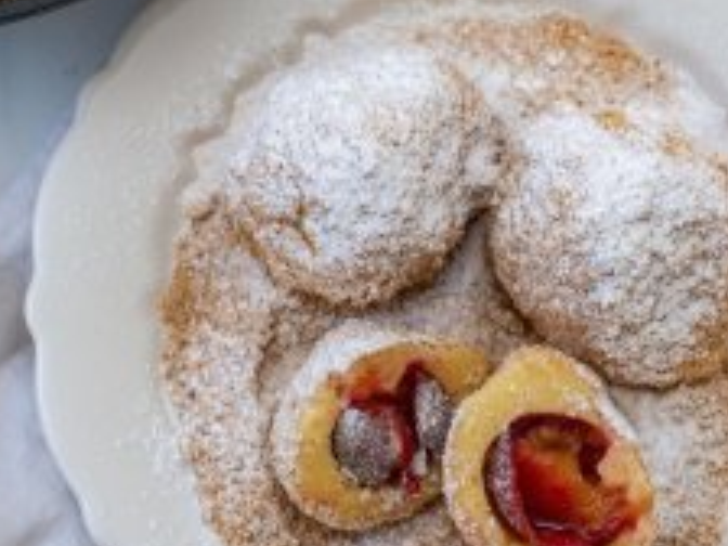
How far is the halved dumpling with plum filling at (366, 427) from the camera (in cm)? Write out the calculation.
Opposite edges: (408, 328), (329, 530)
Physical size: about 6.0 cm
Apparent size = sqrt((408 - 329)^2 + (530 - 328)^2) = 217 px
Focal length: about 2320 px
Depth = focal length * physical size / apparent size = 2320 * 6.0 / 217 = 64.1 cm
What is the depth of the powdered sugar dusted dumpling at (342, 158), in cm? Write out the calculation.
Opposite edges: (218, 153), (500, 153)
Physical size: about 7.8 cm
Apparent size = 500 - 218 = 282 px
Depth = focal length * physical size / apparent size = 2320 * 7.8 / 282 = 64.2 cm
